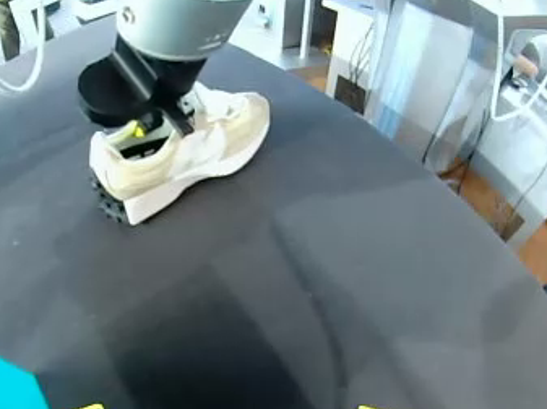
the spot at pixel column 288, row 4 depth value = 206.5 centimetres
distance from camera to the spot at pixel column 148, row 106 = 29.9 centimetres
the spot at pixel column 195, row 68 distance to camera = 29.9 centimetres
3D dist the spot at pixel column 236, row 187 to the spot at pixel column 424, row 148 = 67.0 centimetres
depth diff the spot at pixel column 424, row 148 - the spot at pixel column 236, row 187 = 44.1 centimetres
